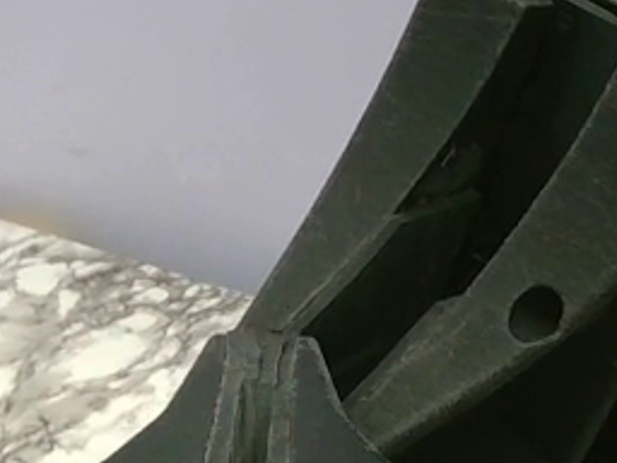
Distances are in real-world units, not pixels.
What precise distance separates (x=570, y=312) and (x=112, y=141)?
0.736 m

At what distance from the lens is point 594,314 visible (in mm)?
144

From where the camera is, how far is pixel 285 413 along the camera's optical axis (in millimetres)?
107

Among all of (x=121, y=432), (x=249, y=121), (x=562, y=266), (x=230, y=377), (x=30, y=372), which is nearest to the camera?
(x=230, y=377)

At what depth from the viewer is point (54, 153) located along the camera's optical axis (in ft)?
2.840

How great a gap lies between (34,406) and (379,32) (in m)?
0.373

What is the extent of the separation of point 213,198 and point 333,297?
2.227 feet

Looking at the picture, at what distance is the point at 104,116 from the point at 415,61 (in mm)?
702

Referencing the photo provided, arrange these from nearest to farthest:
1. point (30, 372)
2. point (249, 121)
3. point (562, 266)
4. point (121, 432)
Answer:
point (562, 266) < point (121, 432) < point (30, 372) < point (249, 121)

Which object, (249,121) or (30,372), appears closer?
(30,372)

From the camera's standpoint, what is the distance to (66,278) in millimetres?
796

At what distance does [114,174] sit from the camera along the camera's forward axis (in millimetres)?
854

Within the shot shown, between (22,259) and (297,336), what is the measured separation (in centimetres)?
71.3

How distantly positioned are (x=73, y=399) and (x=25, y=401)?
3.2cm

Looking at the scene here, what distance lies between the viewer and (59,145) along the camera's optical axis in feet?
2.826

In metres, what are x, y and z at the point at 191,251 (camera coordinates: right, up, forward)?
(-0.106, -0.019, 0.856)

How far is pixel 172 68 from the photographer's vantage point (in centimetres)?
79.5

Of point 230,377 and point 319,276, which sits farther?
point 319,276

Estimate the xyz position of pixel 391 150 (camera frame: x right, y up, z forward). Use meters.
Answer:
(0.014, 0.014, 0.164)

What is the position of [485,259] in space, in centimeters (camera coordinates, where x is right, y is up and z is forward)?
(3.2, -0.5, 17.4)

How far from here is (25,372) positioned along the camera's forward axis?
67.2 centimetres

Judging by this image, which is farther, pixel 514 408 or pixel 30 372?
pixel 30 372

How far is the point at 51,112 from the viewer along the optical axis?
85.1 centimetres
